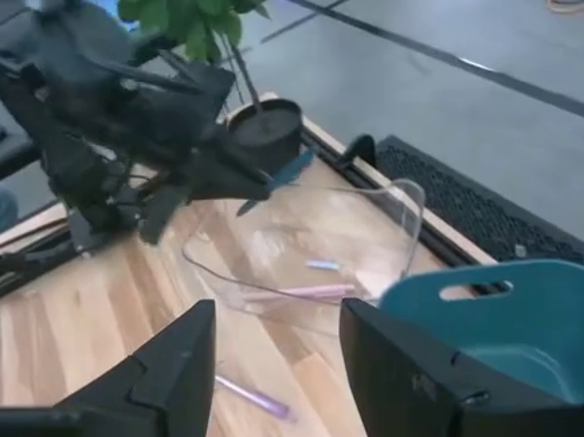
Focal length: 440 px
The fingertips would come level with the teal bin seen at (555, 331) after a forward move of 24.4 cm.
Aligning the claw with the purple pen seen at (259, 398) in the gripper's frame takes 1.5 cm to the right and 27.6 cm down.
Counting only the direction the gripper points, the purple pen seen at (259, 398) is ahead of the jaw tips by 29.1 cm.
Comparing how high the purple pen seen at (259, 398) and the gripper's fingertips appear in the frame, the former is lower.
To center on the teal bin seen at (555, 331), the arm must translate right.
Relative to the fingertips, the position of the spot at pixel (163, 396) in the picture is lower.
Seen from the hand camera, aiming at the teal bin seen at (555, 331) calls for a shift down.
